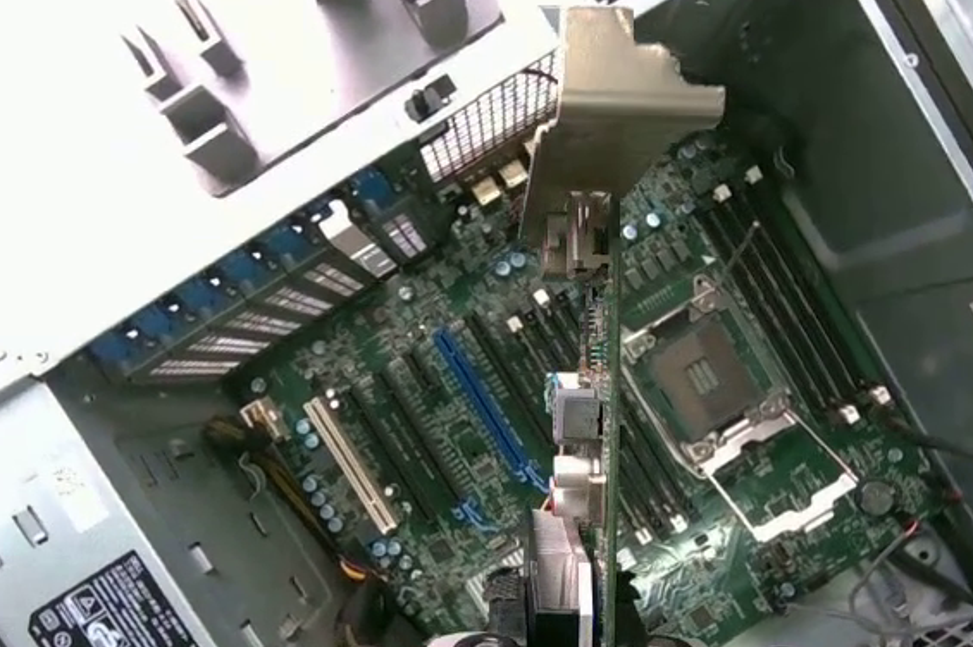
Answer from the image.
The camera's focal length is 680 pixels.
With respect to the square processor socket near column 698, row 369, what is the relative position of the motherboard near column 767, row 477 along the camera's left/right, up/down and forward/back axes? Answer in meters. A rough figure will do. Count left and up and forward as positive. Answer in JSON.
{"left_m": -0.04, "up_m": -0.06, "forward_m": 0.00}
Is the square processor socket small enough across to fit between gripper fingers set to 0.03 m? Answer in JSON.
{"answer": false}
